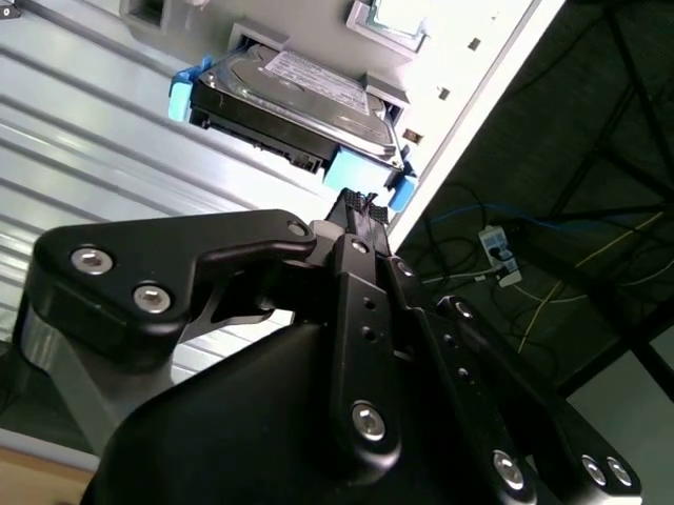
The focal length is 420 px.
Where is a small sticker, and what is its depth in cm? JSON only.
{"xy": [289, 65], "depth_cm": 24.7}
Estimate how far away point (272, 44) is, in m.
0.266
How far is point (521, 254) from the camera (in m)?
1.315
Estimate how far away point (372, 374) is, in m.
0.075
